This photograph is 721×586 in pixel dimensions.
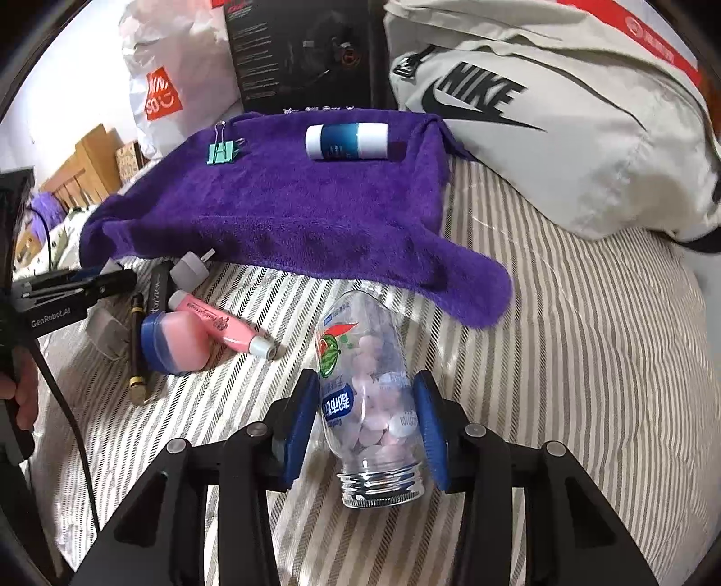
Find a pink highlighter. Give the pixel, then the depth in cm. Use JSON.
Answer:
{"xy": [221, 329], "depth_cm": 13.5}

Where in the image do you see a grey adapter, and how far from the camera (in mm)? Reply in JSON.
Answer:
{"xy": [189, 271], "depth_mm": 154}

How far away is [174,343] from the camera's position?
0.387 ft

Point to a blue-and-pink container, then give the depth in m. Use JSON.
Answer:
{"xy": [174, 343], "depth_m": 0.118}

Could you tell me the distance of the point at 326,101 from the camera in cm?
30.2

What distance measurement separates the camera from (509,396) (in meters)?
0.118

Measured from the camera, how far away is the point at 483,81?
16.3 cm

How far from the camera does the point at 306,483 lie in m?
0.101

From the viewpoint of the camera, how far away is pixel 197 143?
0.921 ft

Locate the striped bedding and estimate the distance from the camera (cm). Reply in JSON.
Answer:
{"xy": [563, 352], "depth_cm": 12.7}

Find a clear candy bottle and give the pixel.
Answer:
(370, 397)

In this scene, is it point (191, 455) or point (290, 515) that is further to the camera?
point (290, 515)

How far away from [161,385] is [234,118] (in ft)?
1.095

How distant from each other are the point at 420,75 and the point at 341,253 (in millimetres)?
250

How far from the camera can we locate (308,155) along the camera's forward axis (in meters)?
0.231

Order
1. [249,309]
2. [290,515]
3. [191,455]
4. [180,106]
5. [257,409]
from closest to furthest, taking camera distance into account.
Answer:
1. [191,455]
2. [290,515]
3. [257,409]
4. [249,309]
5. [180,106]

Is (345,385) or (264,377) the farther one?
(264,377)

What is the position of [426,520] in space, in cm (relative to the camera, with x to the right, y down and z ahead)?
(2.5, 9.0, 8.9)

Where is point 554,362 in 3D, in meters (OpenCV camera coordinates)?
(0.103, 0.030, 0.125)

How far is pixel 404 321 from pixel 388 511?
0.310 ft

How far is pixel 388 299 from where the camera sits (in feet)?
0.499

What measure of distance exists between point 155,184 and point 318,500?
359mm
